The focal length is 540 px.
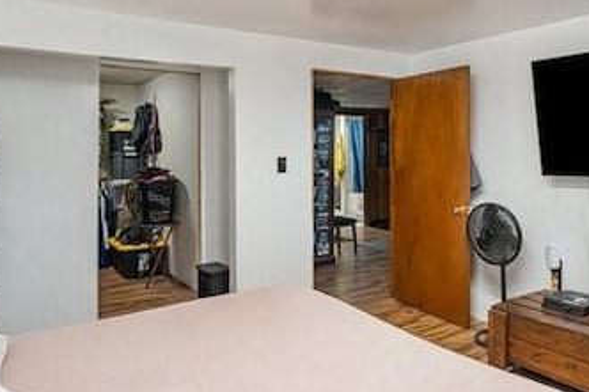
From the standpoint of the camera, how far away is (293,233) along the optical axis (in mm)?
4339

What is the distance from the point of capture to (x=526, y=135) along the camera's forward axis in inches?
152

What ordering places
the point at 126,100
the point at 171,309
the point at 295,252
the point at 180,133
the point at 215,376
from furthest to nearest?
1. the point at 126,100
2. the point at 180,133
3. the point at 295,252
4. the point at 171,309
5. the point at 215,376

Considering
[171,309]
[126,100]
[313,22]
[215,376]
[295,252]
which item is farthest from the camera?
[126,100]

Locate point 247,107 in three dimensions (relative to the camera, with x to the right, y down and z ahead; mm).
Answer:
(-339, -677, 4069)

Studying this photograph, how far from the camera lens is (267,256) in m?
4.23

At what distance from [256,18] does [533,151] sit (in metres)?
2.23

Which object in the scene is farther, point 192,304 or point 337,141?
point 337,141

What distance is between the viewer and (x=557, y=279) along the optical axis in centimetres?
348

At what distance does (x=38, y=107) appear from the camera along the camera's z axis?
410 cm

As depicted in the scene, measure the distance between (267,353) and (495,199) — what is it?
9.36 feet

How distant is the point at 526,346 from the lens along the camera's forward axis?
3.16 metres

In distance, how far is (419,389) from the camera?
1.59 metres

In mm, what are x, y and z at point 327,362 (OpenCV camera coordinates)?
(117, 544, 1822)

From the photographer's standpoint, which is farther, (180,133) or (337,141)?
(337,141)

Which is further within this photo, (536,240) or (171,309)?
(536,240)

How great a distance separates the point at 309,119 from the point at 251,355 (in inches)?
104

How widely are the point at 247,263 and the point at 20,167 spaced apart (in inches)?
69.3

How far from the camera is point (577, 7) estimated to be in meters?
3.19

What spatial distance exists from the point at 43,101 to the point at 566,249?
3915 millimetres

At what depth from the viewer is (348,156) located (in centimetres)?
945

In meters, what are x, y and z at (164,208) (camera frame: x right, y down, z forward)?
(-1.30, 0.11, 5.71)

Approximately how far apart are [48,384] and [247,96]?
2676 mm
